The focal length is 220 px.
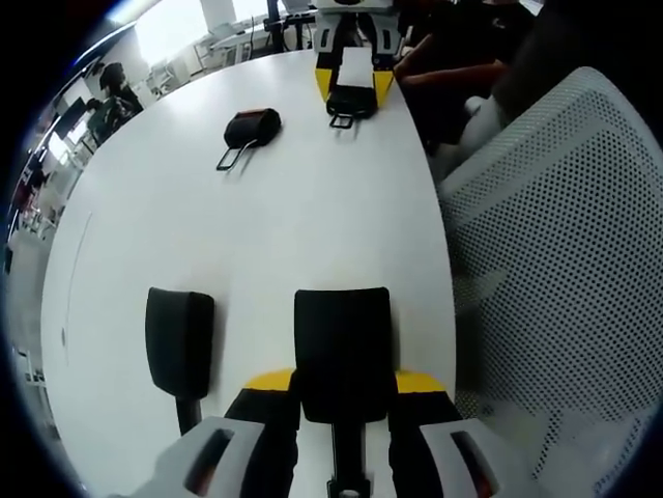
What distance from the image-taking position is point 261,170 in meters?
0.175

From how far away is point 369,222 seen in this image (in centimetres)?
15.6

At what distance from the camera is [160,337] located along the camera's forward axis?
0.336 feet

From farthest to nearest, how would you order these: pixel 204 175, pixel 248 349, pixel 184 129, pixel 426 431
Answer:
pixel 184 129 → pixel 204 175 → pixel 248 349 → pixel 426 431

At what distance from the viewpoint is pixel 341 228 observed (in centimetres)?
15.4

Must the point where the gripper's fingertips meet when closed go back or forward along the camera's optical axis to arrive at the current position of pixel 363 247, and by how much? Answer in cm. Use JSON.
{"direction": "forward", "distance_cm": 3.4}

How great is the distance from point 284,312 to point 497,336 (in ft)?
0.491

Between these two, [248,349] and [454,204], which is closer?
[248,349]

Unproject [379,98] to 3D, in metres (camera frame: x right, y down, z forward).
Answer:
(0.043, -0.184, 0.193)

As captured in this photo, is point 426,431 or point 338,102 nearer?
point 426,431

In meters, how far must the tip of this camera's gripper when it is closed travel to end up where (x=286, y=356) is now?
0.040

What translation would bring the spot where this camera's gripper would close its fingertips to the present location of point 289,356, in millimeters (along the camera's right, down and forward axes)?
(-36, 1, 12)

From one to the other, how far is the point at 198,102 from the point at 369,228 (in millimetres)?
384

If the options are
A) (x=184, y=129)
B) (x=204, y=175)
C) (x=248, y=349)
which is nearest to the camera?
(x=248, y=349)

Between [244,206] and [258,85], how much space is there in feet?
0.812

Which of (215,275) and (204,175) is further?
(204,175)

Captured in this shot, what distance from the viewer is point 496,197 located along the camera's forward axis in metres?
0.122

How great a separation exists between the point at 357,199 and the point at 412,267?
2.55 inches

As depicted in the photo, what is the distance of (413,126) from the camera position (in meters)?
0.194

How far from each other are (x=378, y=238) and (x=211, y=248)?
0.422ft

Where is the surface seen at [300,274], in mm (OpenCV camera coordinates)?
(-27, 8, 144)

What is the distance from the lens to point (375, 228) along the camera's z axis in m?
0.154

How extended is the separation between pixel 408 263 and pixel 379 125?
5.92 inches

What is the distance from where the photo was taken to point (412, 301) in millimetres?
137

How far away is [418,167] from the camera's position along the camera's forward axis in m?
0.173

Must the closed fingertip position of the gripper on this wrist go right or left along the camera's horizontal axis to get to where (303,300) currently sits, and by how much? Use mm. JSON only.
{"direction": "left", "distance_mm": 23}

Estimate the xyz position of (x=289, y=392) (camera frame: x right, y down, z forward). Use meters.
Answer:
(-0.022, 0.054, 0.078)
